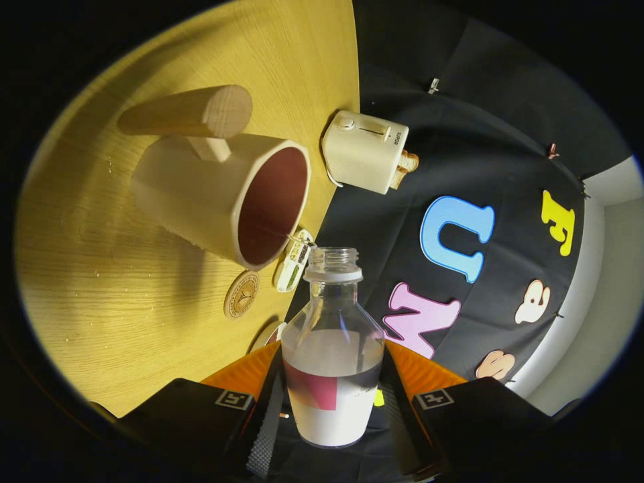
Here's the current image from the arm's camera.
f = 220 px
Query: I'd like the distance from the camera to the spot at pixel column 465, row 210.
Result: 677 mm
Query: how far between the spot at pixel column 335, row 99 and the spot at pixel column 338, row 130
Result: 129 mm
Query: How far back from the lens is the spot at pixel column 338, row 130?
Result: 407 mm
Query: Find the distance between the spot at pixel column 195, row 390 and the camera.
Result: 60 mm
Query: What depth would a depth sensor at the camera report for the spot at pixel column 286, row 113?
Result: 283 mm
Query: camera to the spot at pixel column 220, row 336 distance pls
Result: 275 mm
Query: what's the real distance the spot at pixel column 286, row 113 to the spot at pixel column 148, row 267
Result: 299 mm
